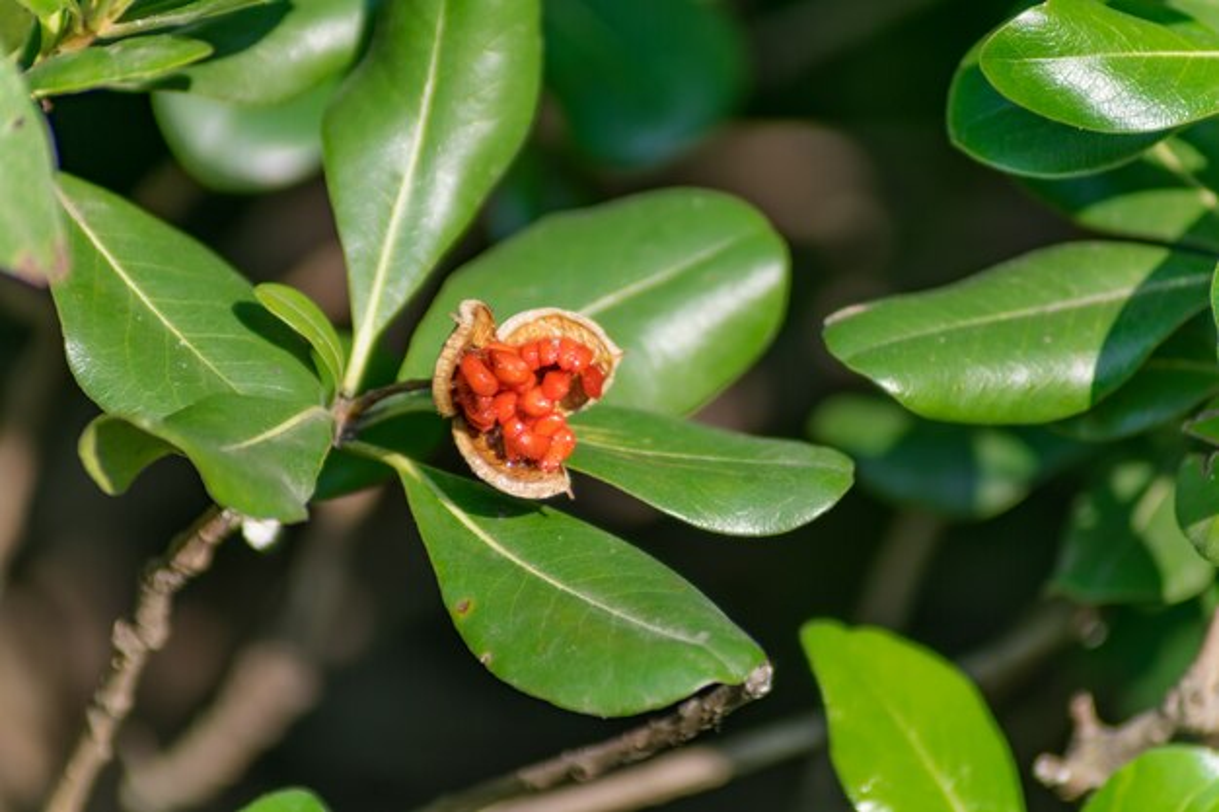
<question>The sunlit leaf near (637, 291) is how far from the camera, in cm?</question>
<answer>I'd say 38.7 centimetres.</answer>
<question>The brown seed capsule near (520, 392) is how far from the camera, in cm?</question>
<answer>I'd say 32.9 centimetres.</answer>
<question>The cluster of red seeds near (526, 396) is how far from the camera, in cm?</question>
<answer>I'd say 32.9 centimetres.</answer>
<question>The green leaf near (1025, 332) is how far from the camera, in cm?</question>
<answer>I'd say 36.7 centimetres.</answer>
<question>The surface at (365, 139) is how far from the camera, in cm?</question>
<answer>I'd say 36.7 centimetres.</answer>
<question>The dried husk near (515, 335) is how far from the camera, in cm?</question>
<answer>I'd say 33.5 centimetres.</answer>
